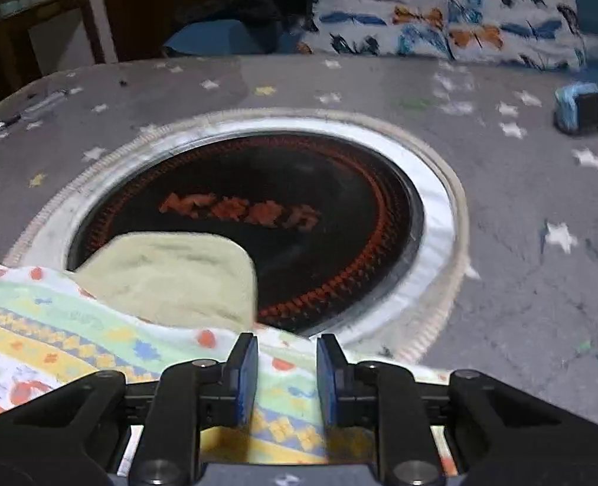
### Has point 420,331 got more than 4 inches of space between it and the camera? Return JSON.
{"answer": true}

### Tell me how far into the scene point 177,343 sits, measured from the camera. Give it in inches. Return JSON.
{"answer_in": 7.1}

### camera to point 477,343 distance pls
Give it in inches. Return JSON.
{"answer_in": 7.3}

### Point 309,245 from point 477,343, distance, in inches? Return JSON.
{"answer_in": 4.5}

